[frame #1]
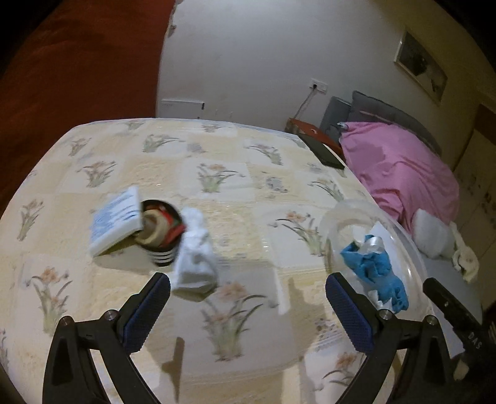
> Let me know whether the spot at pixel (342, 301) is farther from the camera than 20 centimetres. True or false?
False.
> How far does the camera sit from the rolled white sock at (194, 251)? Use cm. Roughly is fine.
17 centimetres.
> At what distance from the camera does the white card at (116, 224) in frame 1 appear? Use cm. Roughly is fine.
14 centimetres.
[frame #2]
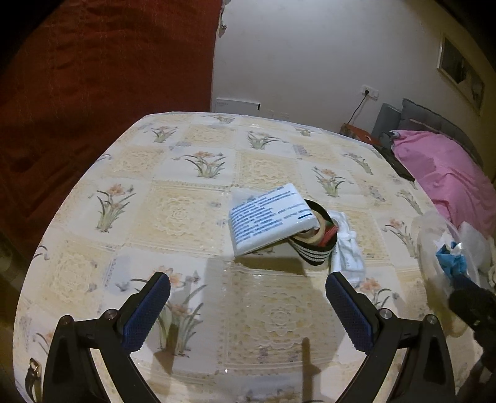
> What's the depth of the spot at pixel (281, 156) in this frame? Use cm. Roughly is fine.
31 centimetres.
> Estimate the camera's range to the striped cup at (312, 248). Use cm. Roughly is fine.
18 centimetres.
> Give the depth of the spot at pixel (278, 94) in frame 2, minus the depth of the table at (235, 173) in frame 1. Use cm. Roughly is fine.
111 centimetres.
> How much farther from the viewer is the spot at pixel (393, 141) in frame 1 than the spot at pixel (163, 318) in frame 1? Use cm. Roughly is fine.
89 centimetres.
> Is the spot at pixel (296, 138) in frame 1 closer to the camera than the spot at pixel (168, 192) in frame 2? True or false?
False.
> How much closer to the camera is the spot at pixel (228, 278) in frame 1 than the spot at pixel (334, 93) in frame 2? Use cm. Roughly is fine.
111 centimetres.
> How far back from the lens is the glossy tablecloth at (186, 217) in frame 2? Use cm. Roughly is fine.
20 centimetres.
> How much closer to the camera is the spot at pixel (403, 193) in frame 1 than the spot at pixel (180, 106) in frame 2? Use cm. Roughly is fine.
12 centimetres.
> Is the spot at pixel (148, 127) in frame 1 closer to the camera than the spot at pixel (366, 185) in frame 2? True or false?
False.
